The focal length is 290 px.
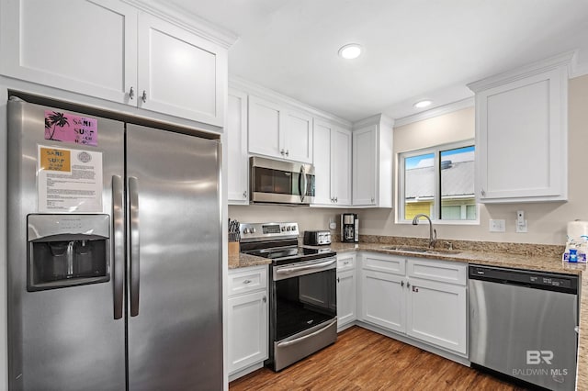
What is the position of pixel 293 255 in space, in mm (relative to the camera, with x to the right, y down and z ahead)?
(-4, 536, 2566)

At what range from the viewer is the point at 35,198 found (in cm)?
119

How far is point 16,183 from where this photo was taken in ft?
3.81

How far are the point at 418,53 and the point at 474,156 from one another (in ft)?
4.26

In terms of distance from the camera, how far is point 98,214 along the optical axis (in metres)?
1.31

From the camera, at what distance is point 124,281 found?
1369 mm

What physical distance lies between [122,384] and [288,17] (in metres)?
2.17

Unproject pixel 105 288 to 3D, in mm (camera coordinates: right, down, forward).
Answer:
(-865, 427, 1319)

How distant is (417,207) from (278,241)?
1731mm

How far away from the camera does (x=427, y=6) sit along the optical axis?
64.6 inches

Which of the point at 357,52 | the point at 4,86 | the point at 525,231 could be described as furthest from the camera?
the point at 525,231

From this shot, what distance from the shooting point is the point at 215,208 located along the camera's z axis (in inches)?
67.3

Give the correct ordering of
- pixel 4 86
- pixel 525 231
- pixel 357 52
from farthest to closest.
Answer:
pixel 525 231 > pixel 357 52 > pixel 4 86

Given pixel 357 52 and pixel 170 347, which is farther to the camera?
pixel 357 52

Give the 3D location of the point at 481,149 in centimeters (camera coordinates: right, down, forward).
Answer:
(166, -41, 254)

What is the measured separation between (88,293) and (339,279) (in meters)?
2.21

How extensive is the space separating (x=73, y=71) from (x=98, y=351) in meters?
1.28

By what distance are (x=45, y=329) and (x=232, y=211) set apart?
1750mm

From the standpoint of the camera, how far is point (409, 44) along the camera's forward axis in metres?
2.00

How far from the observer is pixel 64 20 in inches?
51.3

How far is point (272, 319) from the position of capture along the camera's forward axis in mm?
2303

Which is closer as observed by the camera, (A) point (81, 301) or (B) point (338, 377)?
(A) point (81, 301)
